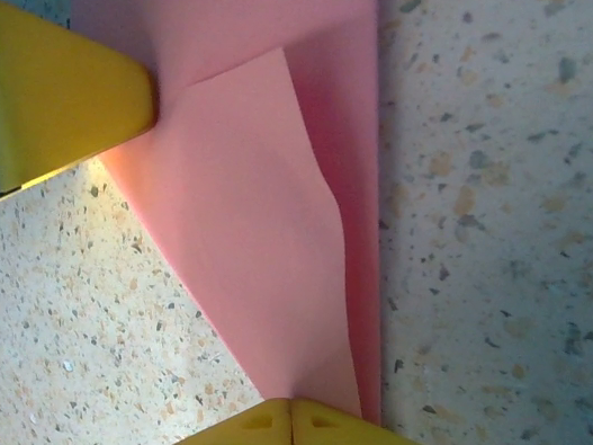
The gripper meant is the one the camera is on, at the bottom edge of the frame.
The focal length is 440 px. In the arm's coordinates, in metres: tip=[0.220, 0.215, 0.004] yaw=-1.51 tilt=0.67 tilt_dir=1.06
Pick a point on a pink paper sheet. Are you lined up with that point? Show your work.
Pink paper sheet: pixel (192, 33)
Spot straight below the gripper: (299, 420)
Error right in the image ≈ -0.025 m
Error up in the image ≈ 0.084 m
Image right, in the arm's axes = (cos(yaw), sin(yaw)) = (cos(-1.51), sin(-1.51)) = (0.061, -0.998)
Image up, in the arm's axes = (-sin(yaw), cos(yaw)) = (0.998, 0.061)
Move = error right × image right + error up × image up = -0.025 × (0.061, -0.998) + 0.084 × (0.998, 0.061) = (0.082, 0.030) m
Goal = tip + move = (0.220, 0.215) + (0.082, 0.030) = (0.302, 0.245) m
Length of the move = √(0.082² + 0.030²) = 0.087 m
Lined up (within 0.02 m)? 0.087 ≥ 0.02, so no
